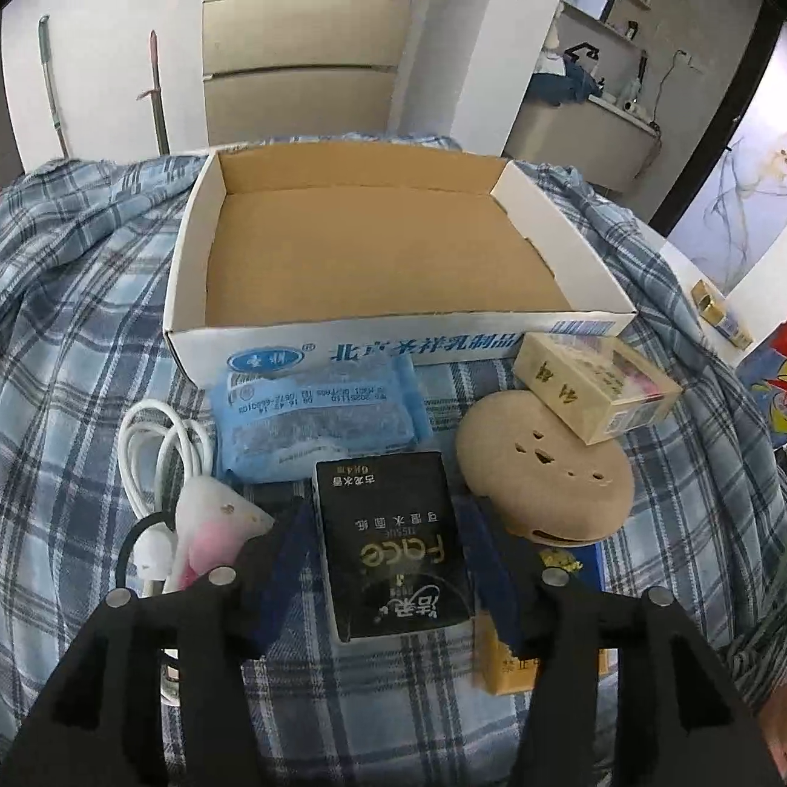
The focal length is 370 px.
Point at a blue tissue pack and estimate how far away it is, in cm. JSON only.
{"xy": [347, 408], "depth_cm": 13.4}
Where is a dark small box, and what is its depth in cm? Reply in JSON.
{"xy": [394, 569], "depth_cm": 10.8}
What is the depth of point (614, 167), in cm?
118.5
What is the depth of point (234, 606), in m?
0.070
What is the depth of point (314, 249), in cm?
20.9
